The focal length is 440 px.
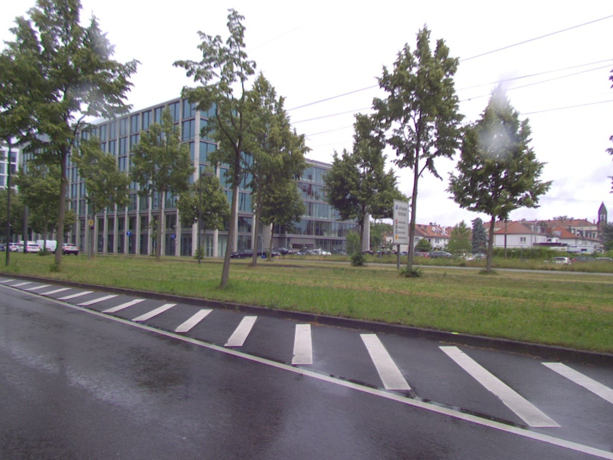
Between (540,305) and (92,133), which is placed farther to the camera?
(92,133)

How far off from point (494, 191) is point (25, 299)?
90.2ft

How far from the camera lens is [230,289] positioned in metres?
11.1

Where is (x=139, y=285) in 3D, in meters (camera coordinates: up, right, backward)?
(-1.49, -4.61, -12.17)

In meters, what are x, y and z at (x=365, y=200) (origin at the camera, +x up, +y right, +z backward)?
(2.21, 4.59, -34.01)

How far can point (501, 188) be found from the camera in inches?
1146

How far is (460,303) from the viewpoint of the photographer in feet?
31.5

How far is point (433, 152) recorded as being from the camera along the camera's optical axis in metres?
20.2

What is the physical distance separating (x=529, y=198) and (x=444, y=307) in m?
22.2

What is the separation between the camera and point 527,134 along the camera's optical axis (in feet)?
94.0

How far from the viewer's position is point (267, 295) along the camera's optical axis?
10.1 m

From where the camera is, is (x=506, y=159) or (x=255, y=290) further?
(x=506, y=159)

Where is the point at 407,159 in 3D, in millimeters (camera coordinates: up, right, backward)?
(3410, 5046, -22029)

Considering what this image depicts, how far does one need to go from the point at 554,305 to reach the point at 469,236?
5157cm

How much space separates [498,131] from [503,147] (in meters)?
10.6

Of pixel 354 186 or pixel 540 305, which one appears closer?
pixel 540 305

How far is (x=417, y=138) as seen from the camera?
21.4 metres

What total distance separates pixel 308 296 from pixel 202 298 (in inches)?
96.1

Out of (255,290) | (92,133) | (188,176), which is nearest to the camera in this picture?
(255,290)

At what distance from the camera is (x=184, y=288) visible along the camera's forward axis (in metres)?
11.5

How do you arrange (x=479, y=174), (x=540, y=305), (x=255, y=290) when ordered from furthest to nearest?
(x=479, y=174) > (x=255, y=290) > (x=540, y=305)

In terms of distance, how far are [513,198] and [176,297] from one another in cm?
2508

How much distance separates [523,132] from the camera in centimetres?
2837
